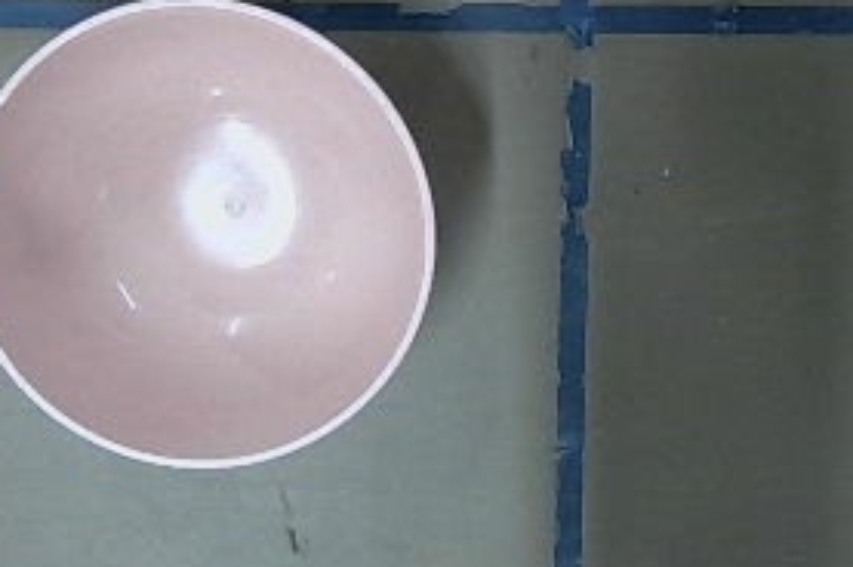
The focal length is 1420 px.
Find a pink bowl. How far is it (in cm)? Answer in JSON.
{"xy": [198, 208], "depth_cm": 50.9}
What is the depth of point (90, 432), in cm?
45.8
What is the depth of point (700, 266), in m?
0.518
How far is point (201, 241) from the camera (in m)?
0.511
